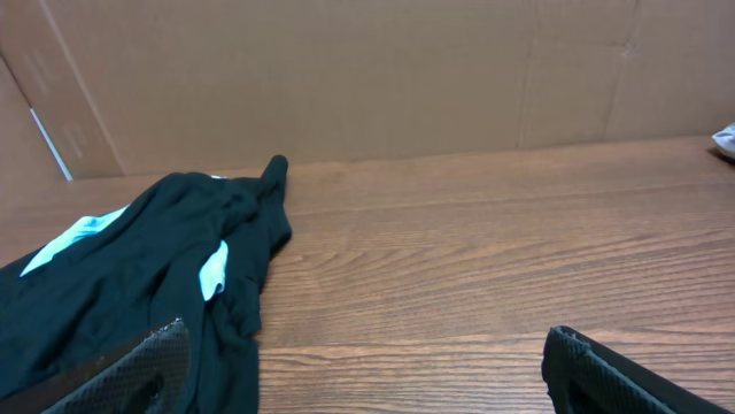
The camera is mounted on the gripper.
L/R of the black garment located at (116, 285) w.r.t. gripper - Left.
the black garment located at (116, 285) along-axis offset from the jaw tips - 0.18 meters.
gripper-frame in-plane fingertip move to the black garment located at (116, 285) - Left 0.22 meters, down 0.13 meters.
